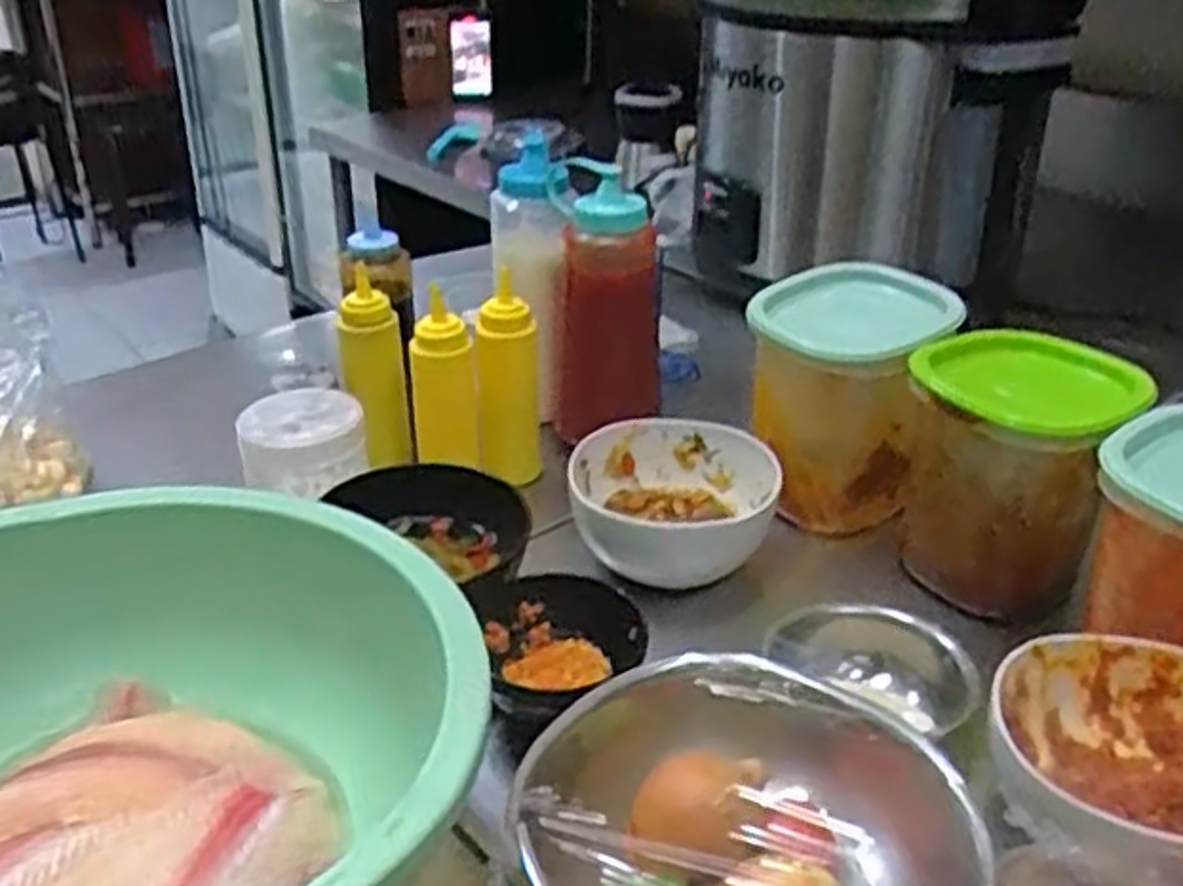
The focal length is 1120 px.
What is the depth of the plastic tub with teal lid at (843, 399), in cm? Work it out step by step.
Opposite edges: (854, 261), (854, 534)
Actual size ≈ 20.9 cm
Apparent size = 534 − 261 = 273 px
Depth = focal length × actual size / apparent size = 1120 × 20.9 / 273 = 85.7 cm
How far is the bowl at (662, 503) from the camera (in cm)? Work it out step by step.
Opposite edges: (568, 490), (782, 490)
Actual size ≈ 15.9 cm
Apparent size = 782 − 568 = 214 px
Depth = focal length × actual size / apparent size = 1120 × 15.9 / 214 = 83.2 cm
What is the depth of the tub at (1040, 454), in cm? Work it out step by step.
Opposite edges: (1028, 330), (1028, 619)
Actual size ≈ 19.9 cm
Apparent size = 619 − 330 = 289 px
Depth = focal length × actual size / apparent size = 1120 × 19.9 / 289 = 77.1 cm
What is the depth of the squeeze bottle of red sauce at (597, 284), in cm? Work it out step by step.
Opposite edges: (571, 157), (578, 442)
Actual size ≈ 23.7 cm
Apparent size = √((578 − 571)² + (442 − 157)²) = 285 px
Depth = focal length × actual size / apparent size = 1120 × 23.7 / 285 = 93.1 cm
